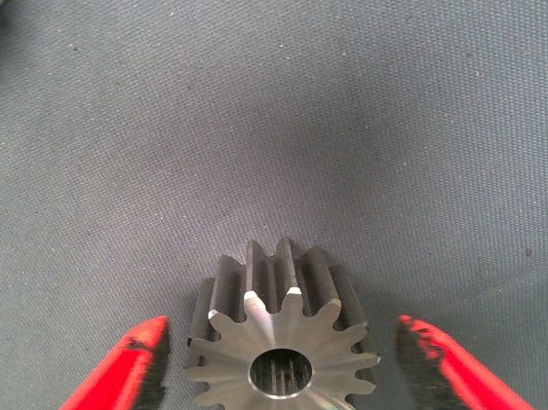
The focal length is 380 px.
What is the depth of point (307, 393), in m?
0.091
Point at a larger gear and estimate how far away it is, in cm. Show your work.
Pixel: (279, 364)
Edges: (192, 327), (367, 350)
Size in pixels = sqrt((367 - 192)**2 + (350 - 327)**2) = 177 px
Physical size ~ 4.1 cm
Distance = focal length * physical size / size in pixels = 380 * 4.1 / 177 = 8.8 cm
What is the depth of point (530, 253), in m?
0.111
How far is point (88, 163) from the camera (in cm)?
10.1
